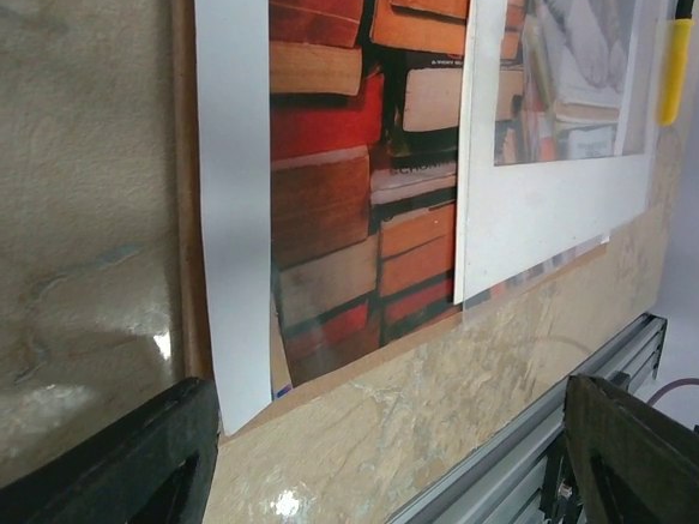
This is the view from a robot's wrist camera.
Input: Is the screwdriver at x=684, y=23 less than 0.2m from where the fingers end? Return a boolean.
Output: false
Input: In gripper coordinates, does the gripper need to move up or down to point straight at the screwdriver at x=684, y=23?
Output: up
